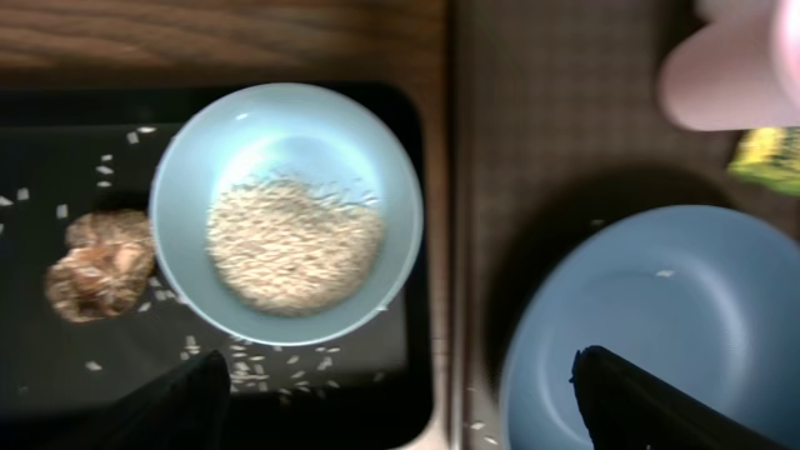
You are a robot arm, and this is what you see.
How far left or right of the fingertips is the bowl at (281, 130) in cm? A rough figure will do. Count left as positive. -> +6
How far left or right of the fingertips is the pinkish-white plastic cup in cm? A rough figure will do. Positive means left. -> -16
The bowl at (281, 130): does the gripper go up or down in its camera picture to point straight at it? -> up
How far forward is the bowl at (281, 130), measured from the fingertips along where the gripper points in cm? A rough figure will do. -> 15
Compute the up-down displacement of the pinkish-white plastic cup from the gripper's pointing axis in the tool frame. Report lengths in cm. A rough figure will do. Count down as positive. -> -5
